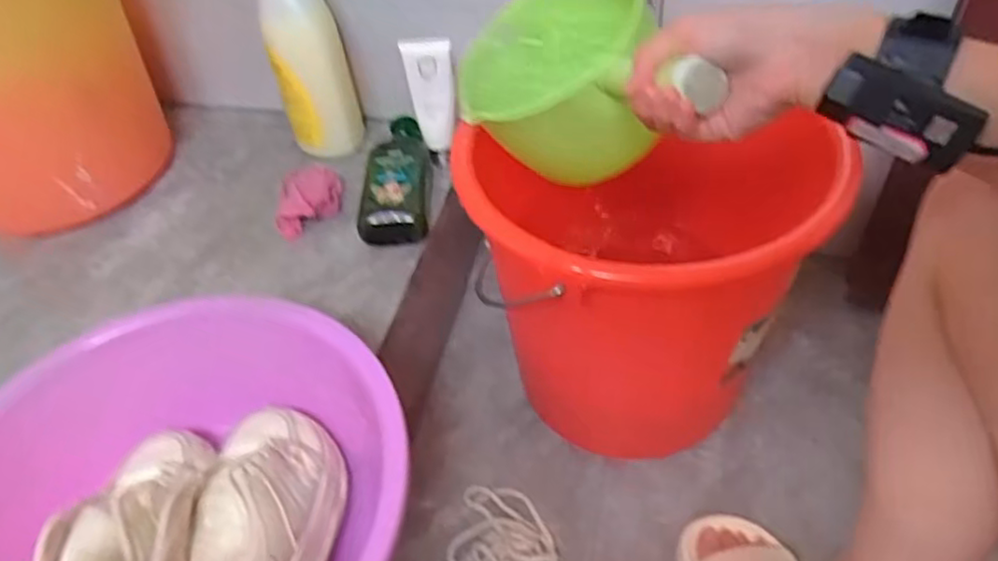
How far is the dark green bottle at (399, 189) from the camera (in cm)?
85.4
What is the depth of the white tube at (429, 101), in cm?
83.7
